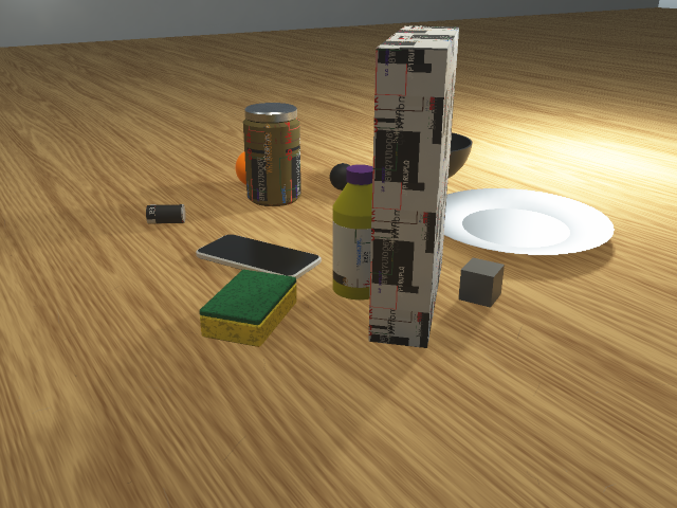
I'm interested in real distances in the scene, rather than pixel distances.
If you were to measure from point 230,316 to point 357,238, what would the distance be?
0.517ft

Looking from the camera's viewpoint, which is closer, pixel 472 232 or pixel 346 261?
pixel 346 261

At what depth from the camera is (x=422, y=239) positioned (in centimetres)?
59.4

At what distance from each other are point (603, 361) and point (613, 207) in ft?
1.465

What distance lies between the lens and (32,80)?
1992 millimetres

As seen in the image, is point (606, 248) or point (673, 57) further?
point (673, 57)

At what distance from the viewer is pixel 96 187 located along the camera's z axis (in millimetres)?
1076

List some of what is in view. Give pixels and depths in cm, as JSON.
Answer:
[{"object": "sponge", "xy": [249, 307], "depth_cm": 64.7}, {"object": "jar", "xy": [272, 153], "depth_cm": 95.9}, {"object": "block", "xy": [480, 282], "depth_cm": 70.7}, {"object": "box", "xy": [409, 180], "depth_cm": 57.4}]

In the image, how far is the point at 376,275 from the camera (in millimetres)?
618

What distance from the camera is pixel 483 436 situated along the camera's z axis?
52.1cm

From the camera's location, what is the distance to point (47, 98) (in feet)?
5.717

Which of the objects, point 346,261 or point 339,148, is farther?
point 339,148

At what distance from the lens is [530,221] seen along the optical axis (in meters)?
0.933

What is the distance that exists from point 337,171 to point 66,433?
2.046 ft

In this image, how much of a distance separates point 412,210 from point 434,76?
0.115m

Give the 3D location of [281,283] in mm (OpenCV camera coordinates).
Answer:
(-59, 30, 696)

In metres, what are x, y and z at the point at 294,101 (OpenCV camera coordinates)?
(-0.114, -0.396, 1.728)

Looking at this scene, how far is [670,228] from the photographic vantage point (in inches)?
36.38
